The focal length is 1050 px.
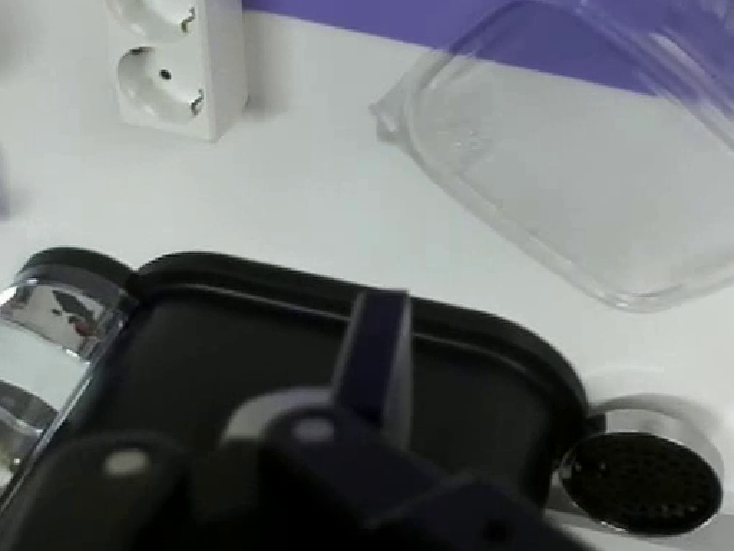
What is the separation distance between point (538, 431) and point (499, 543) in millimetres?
485

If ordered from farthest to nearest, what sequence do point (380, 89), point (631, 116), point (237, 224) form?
point (237, 224)
point (380, 89)
point (631, 116)

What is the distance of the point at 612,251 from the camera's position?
514 millimetres

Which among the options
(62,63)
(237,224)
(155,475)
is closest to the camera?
(155,475)

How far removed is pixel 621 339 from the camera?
554 millimetres

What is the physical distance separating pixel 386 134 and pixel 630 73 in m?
0.12

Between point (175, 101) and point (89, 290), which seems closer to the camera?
point (175, 101)

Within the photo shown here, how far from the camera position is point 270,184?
1.815 feet

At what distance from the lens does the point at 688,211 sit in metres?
0.48

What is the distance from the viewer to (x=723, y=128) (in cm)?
44.5

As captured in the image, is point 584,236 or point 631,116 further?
point 584,236

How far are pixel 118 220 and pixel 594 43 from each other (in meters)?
0.30

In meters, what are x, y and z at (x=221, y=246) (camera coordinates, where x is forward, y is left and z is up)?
(0.597, 0.079, 0.017)

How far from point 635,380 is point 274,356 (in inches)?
7.80

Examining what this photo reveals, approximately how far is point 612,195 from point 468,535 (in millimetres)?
418

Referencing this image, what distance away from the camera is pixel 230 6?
465mm

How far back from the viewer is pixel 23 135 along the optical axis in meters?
0.58

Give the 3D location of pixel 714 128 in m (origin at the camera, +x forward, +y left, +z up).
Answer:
(0.447, -0.153, 0.065)

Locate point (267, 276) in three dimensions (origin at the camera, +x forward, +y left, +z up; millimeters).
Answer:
(596, 54, 0)

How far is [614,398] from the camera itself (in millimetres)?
585

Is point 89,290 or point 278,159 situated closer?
point 278,159

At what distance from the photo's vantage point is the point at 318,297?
0.59 meters

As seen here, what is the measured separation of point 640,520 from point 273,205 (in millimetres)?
274
